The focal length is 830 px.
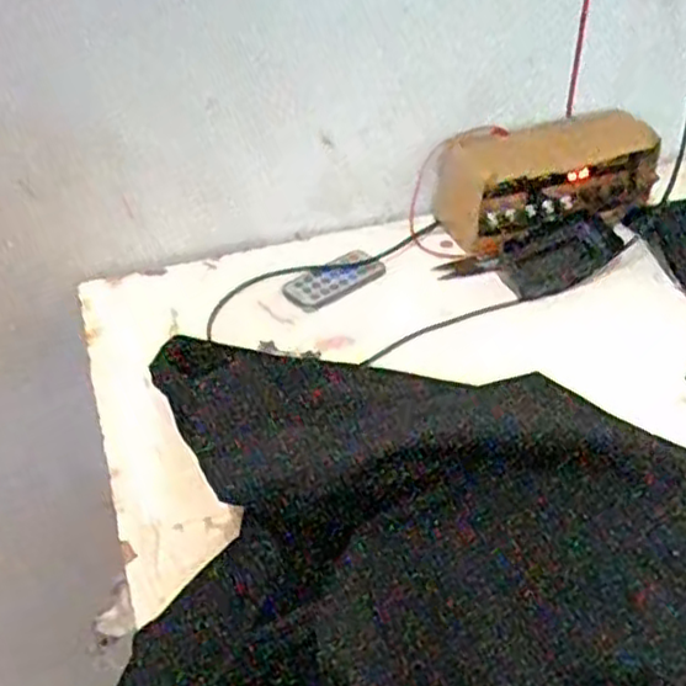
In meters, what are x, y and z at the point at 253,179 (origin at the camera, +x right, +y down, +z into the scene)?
(-0.072, -0.130, 0.657)

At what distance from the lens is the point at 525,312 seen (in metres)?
0.623

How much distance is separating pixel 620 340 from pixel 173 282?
1.139 feet

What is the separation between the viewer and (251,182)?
66.2 centimetres

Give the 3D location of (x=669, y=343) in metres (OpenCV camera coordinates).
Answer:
(0.232, 0.000, 0.586)

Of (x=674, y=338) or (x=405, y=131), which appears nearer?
(x=674, y=338)

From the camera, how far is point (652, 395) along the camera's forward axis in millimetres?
568

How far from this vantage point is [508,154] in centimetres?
69.5

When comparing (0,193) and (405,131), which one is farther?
(405,131)

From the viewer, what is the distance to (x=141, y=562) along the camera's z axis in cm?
48.2

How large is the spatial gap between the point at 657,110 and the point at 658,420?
313mm

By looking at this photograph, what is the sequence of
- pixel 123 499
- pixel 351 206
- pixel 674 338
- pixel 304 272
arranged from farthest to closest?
1. pixel 351 206
2. pixel 304 272
3. pixel 674 338
4. pixel 123 499

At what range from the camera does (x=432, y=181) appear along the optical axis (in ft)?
2.291

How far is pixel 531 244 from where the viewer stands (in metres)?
0.663

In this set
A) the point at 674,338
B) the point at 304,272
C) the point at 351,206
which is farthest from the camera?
the point at 351,206

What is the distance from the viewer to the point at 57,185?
1.960 feet

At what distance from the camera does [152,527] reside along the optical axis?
1.628ft

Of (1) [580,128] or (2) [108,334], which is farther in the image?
(1) [580,128]

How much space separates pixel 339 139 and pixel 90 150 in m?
0.194

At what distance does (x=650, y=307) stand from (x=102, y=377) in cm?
40.7

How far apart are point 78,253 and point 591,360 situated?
443 millimetres

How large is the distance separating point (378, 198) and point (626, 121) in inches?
8.57

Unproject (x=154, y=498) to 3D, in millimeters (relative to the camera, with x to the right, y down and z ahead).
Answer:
(-116, 96, 509)
